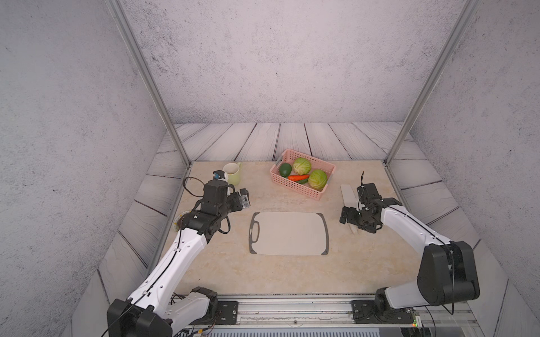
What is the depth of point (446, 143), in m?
0.850
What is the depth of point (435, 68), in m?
0.861
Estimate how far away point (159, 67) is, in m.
0.876
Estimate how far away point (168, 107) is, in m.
1.007
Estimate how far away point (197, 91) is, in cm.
95.4
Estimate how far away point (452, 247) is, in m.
0.461
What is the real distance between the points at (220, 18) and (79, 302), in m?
0.989
